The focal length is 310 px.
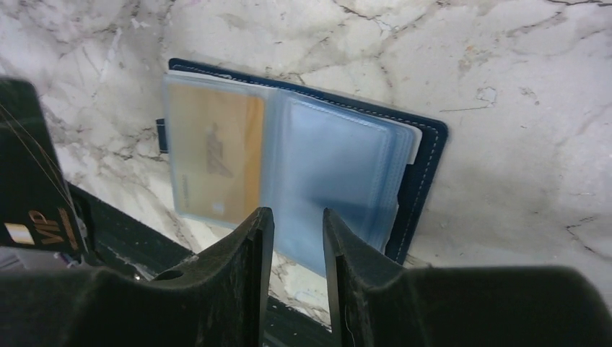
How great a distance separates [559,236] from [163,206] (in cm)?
26.6

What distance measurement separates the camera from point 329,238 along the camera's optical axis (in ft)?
0.353

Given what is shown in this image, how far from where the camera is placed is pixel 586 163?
0.109 meters

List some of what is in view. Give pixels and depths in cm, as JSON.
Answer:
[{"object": "tan-gold credit card", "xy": [216, 153], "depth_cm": 17.9}]

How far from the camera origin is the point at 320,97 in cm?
15.1

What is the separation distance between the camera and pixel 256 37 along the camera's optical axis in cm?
16.1

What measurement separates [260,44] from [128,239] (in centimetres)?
27.3

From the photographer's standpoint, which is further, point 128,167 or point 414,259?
point 128,167

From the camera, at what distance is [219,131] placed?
0.564 feet

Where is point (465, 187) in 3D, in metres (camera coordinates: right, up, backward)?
(0.067, -0.005, -0.133)

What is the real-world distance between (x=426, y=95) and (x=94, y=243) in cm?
40.9

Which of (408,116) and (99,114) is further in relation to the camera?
(99,114)

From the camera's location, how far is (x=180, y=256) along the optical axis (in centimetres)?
28.2

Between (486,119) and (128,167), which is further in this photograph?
(128,167)

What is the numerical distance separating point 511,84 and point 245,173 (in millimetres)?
133

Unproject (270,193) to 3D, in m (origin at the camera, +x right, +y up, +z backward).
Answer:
(-0.021, -0.010, -0.180)

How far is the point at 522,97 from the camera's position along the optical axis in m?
0.111

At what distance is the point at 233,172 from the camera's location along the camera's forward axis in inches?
7.17
